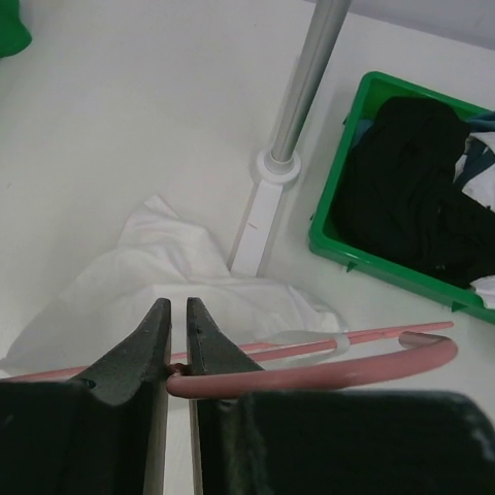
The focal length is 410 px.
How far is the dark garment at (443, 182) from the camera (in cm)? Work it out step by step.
True size ~ 16.6 cm
Edges: (411, 267), (466, 123)
Size in the image = sqrt((466 - 411)**2 + (267 - 123)**2) = 154 px
Depth = focal length * true size / size in the image = 410 * 16.6 / 154 = 44.2 cm
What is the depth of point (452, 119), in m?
0.437
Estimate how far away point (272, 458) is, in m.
0.030
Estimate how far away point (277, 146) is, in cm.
45.4
